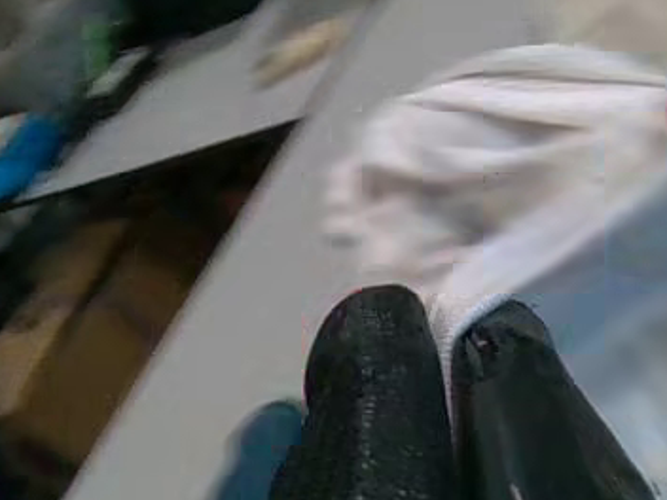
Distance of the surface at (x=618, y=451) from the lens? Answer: 6.6 cm.
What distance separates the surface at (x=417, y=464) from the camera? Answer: 6.2 cm.
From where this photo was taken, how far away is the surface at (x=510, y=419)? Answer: 6.7 cm.
